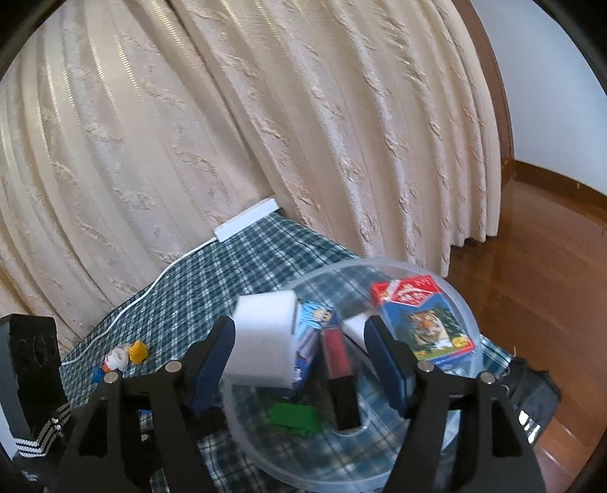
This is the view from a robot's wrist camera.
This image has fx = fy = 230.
**Compare the yellow block at (x=138, y=350) with the white power strip at (x=246, y=222): which one is closer to the camera?
Options: the yellow block | the white power strip**
the yellow block

**Give the 3D distance separating the blue cartoon box at (x=314, y=322) and the tiger-picture card box at (x=425, y=319).
Options: 9 inches | 2 inches | 1 inch | 4 inches**
4 inches

**Which is the more distant of the blue cartoon box at (x=314, y=322) and the blurred white foam block at (x=265, y=338)?
Options: the blurred white foam block | the blue cartoon box**
the blue cartoon box

**How far is the blurred white foam block at (x=265, y=338) from the spot at pixel (x=404, y=148)?
Options: 8 inches | 18 inches | 12 inches | 26 inches**
26 inches

**In this picture, how far from the camera is the tiger-picture card box at (x=425, y=319)?
Options: 3 inches | 6 inches | 13 inches | 27 inches**
6 inches

**Depth reading at the green block at (x=293, y=416)?
Options: 6 inches | 3 inches**
6 inches

